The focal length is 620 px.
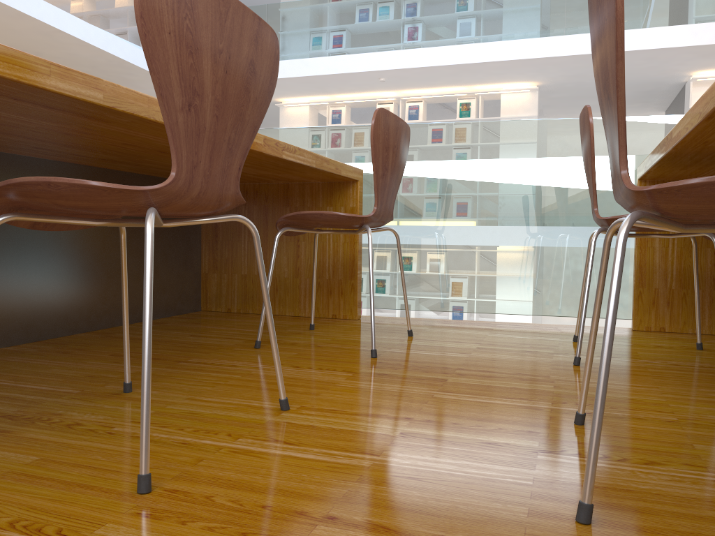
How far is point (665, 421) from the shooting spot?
1134 millimetres

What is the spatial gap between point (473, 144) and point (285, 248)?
34.3 inches

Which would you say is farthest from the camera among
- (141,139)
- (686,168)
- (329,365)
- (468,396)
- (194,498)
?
(686,168)

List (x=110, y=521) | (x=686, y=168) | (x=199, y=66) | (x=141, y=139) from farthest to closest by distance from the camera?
(x=686, y=168), (x=141, y=139), (x=199, y=66), (x=110, y=521)

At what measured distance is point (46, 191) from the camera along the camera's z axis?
33.6 inches

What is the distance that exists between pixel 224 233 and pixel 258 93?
1665 millimetres

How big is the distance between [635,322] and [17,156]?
7.03ft

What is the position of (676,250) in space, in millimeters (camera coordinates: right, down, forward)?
(1155, -62, 2240)

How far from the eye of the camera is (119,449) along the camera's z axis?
942mm

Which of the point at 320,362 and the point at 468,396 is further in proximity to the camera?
the point at 320,362

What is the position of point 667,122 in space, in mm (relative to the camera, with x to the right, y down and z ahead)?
(1146, -539, 2292)

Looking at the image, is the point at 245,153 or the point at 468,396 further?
the point at 468,396

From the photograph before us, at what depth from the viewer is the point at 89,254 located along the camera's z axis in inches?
81.8

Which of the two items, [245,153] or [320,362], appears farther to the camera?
[320,362]

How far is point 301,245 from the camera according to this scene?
2550 millimetres

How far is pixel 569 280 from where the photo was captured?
7.88 ft

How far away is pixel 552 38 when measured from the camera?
6.72 m

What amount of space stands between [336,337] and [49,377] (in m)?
0.89

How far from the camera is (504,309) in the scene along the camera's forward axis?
8.09 feet

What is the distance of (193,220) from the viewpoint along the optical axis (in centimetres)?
104

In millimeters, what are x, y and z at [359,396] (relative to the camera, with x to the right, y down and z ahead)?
(4, 266, 1279)

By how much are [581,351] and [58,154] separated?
1.64 metres

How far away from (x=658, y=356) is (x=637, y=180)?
794 mm
